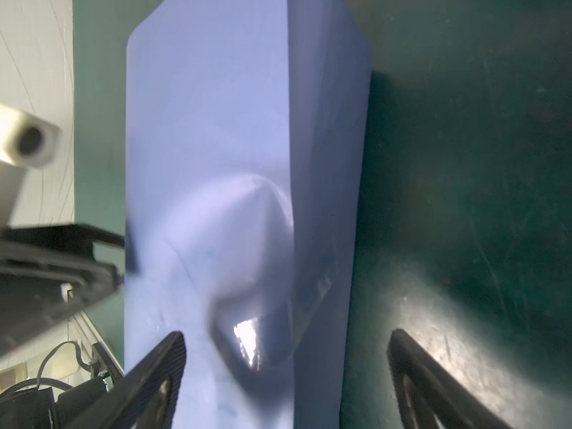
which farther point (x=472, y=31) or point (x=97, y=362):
Point (x=97, y=362).
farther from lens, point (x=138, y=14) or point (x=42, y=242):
Point (x=138, y=14).
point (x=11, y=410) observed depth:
29.5 centimeters.
